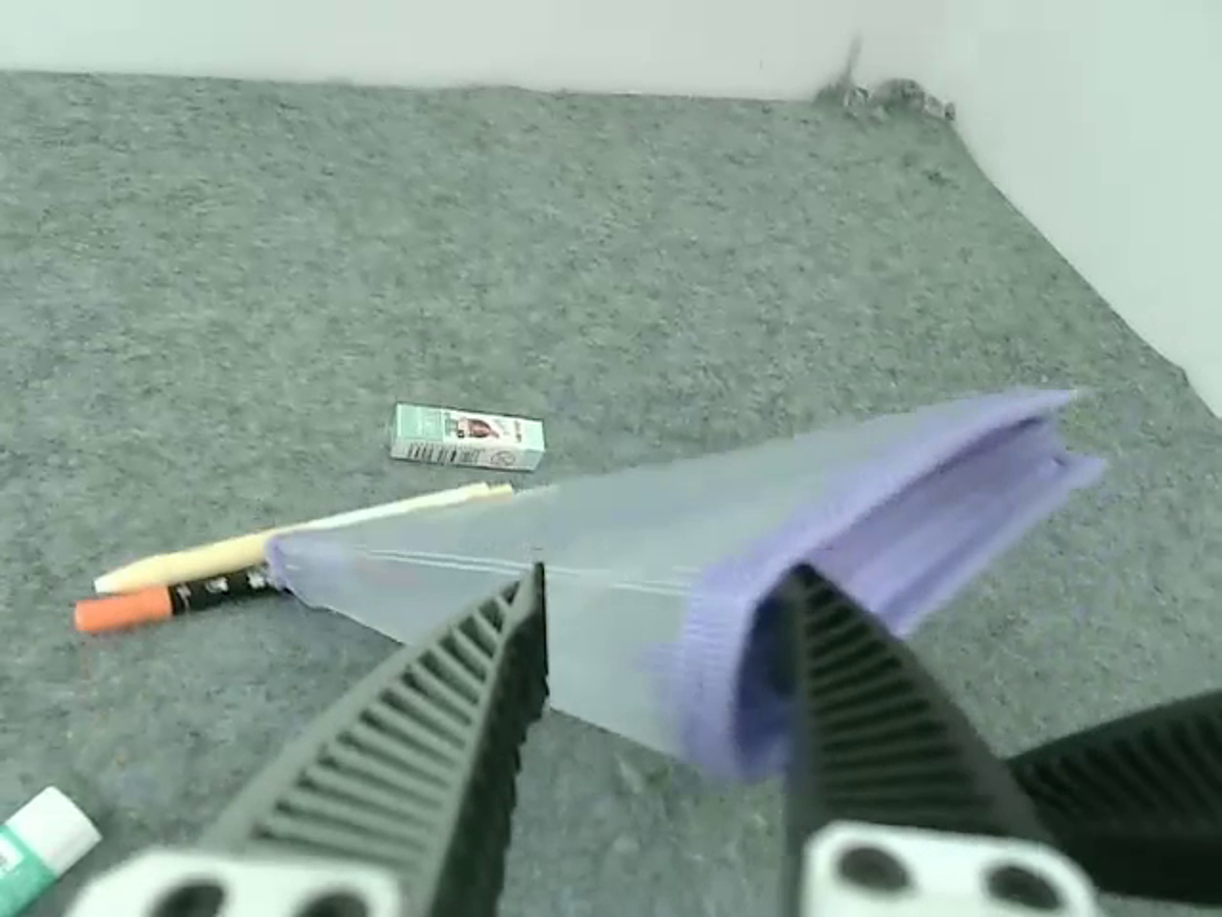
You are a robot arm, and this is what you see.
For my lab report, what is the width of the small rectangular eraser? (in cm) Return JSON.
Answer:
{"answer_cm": 2.1}
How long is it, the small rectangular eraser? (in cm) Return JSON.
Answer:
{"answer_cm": 6.0}
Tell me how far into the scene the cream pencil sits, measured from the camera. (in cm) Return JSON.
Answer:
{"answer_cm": 28.4}
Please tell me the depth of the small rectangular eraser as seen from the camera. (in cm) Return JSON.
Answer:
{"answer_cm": 33.8}
